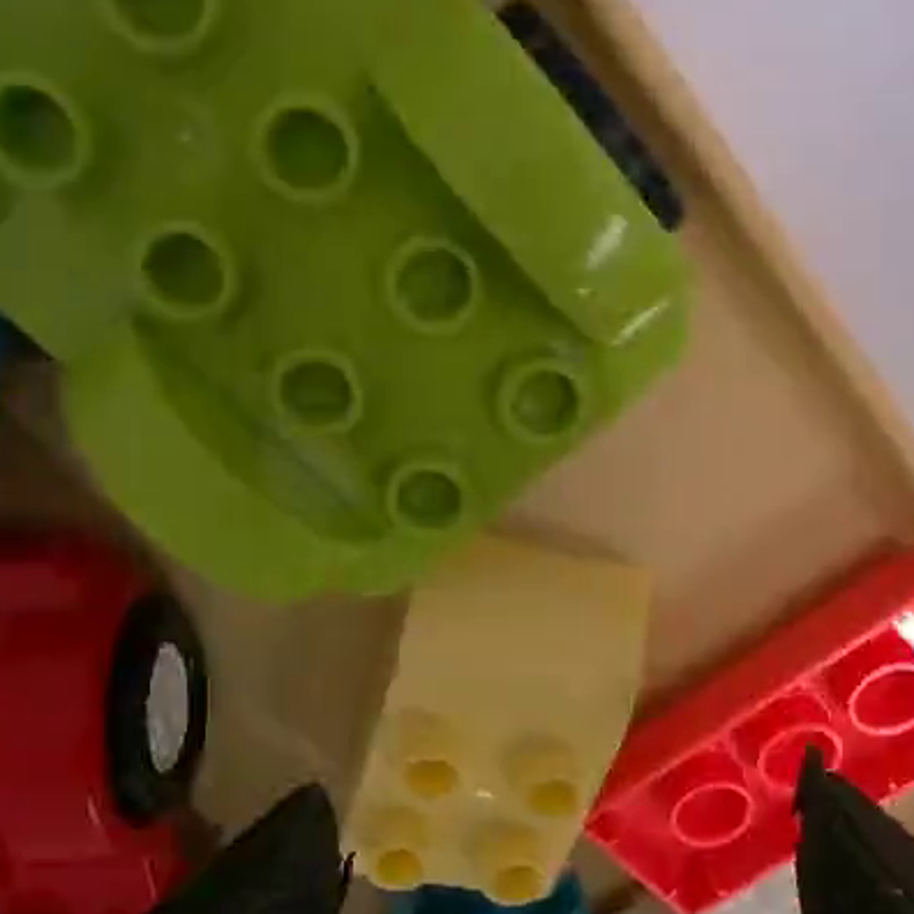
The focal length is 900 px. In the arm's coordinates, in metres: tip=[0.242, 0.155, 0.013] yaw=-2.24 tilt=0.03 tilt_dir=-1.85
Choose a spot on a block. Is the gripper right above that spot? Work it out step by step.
Block: at (887, 677)
Spot straight below the gripper: (564, 686)
Error right in the picture ≈ 0.047 m
Error up in the picture ≈ -0.008 m
Picture right, in the arm's axes = (cos(yaw), sin(yaw)) = (cos(-2.24), sin(-2.24)) = (-0.620, -0.784)
Picture up, in the arm's axes = (-sin(yaw), cos(yaw)) = (0.784, -0.620)
Move = error right × picture right + error up × picture up = 0.047 × (-0.620, -0.784) + (-0.008) × (0.784, -0.620) = (-0.035, -0.032) m
New position = tip + move = (0.242, 0.155) + (-0.035, -0.032) = (0.207, 0.123) m
Distance to move = √((-0.035)² + (-0.032)²) = 0.047 m
Lined up (within 0.02 m)? 0.047 ≥ 0.02, so no
